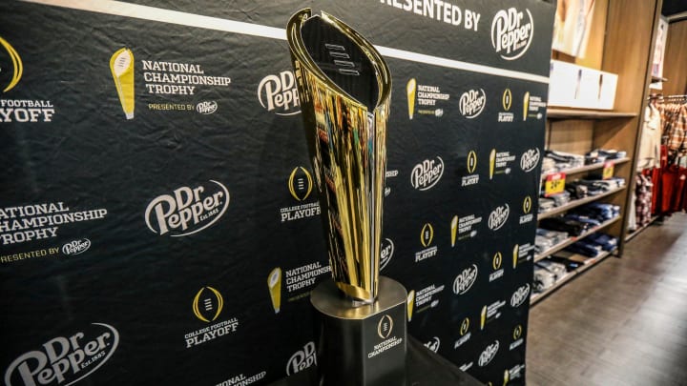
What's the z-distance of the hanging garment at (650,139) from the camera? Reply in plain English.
4.118 metres, roughly.

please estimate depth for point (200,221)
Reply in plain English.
The depth is 0.996 metres.

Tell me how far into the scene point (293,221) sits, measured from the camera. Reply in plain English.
It's 1.134 metres away.

